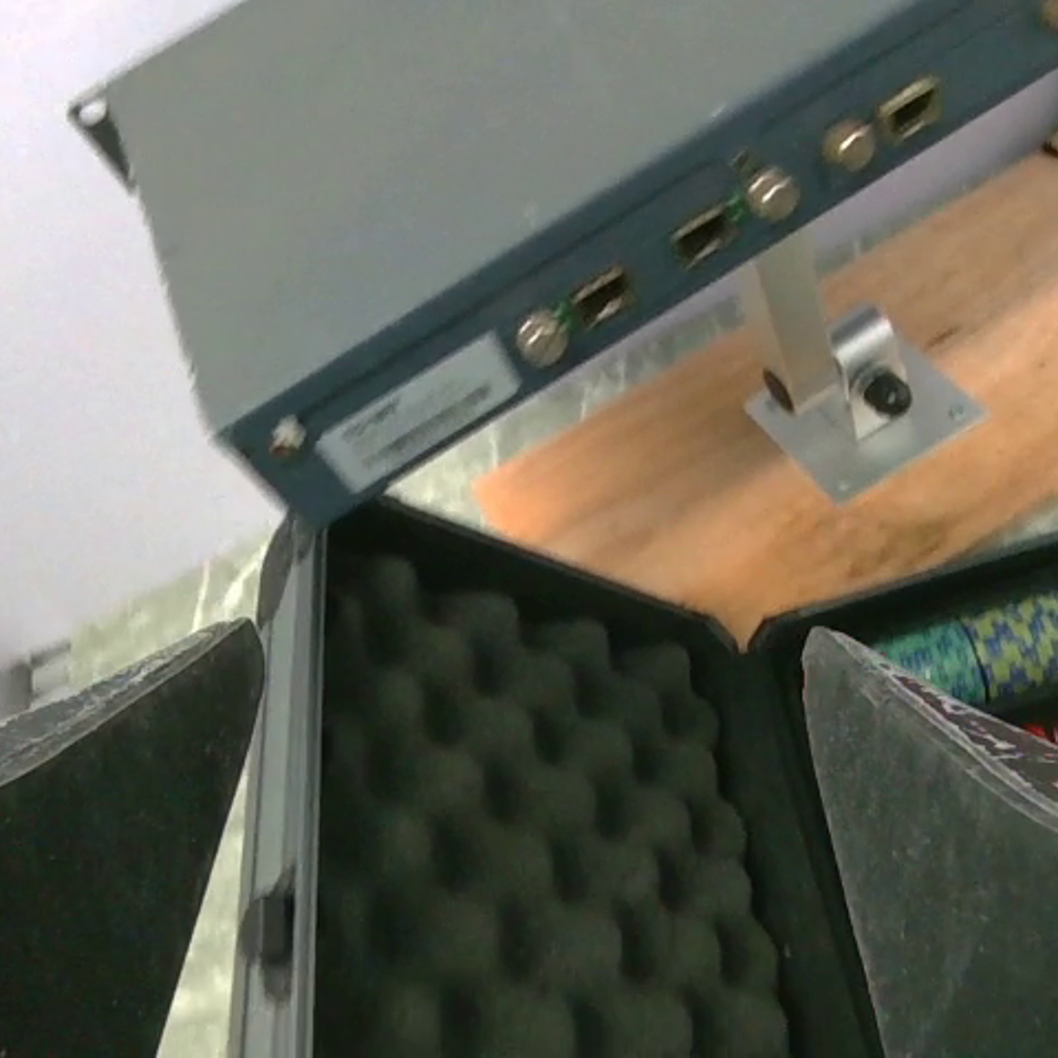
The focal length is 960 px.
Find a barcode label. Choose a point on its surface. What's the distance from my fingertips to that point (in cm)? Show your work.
Where the fingertips would meet: pixel (527, 647), depth ≈ 14.9 cm
Barcode label: pixel (435, 406), depth ≈ 24.0 cm
Forward = object depth - fingertip depth = 24.0 - 14.9 = 9.1 cm
Right of the fingertips ≈ -2.7 cm
Down from the fingertips ≈ -5.0 cm
Distance = √(forward² + right² + down²) = √(9.1² + (-2.7)² + (-5.0)²) = 10.7 cm
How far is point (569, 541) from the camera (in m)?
0.568
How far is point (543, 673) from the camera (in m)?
0.379
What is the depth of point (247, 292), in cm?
25.0
